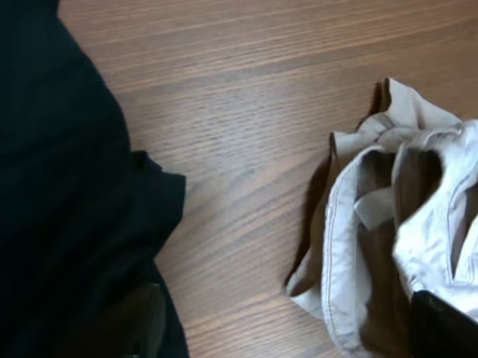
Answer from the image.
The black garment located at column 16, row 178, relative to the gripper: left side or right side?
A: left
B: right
A
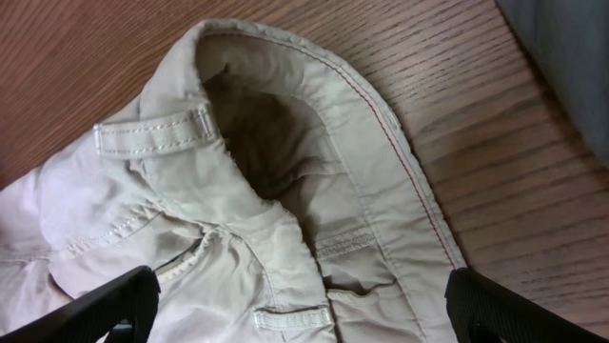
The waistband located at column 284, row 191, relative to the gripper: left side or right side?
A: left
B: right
A
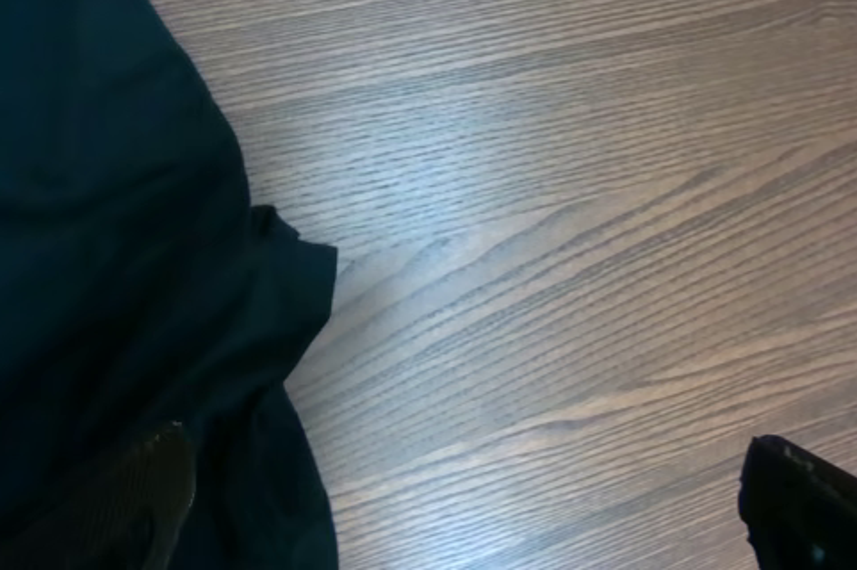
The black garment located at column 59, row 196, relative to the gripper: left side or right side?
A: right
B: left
B
